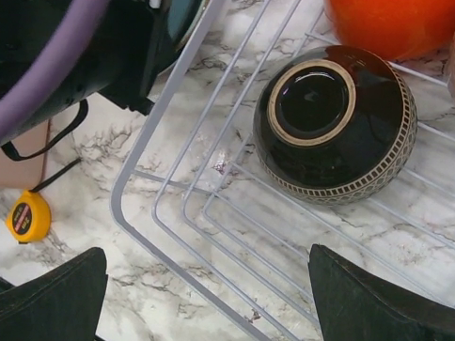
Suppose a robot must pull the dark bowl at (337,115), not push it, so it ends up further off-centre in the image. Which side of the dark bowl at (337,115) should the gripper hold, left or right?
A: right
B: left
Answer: A
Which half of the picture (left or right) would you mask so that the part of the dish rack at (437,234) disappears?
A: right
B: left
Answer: A
